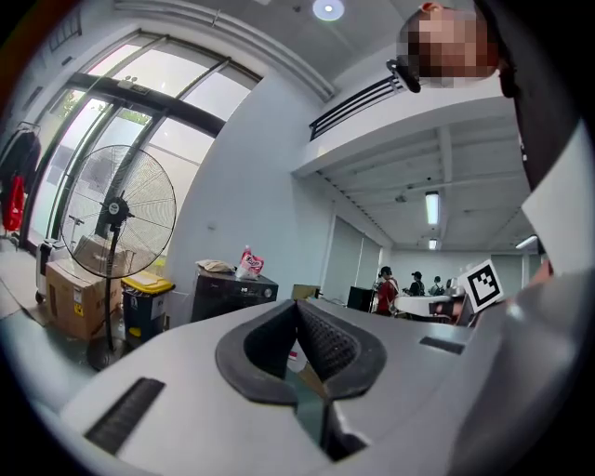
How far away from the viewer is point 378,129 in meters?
1.02

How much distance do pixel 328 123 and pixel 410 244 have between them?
4.82m

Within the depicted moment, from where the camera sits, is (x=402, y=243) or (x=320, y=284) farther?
(x=402, y=243)

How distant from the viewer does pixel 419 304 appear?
166 millimetres

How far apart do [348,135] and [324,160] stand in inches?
17.29

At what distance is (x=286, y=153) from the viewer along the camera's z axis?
2053 millimetres

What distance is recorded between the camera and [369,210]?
124.72 inches

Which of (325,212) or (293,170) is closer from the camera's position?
(293,170)

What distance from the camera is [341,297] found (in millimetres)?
3208

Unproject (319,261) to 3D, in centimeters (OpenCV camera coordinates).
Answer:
(42.9, 50.1, 250.3)

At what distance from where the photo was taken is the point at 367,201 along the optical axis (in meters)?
2.80

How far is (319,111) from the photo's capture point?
8.552 feet

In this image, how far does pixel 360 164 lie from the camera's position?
186.7 centimetres

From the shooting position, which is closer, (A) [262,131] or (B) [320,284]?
(A) [262,131]

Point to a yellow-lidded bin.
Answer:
(144,297)

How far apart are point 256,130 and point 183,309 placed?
7.860 ft

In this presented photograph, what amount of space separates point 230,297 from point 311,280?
174.8cm

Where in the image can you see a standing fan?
[120, 208]

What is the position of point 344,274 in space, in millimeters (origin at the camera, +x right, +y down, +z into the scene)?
(1192, 994, 3258)
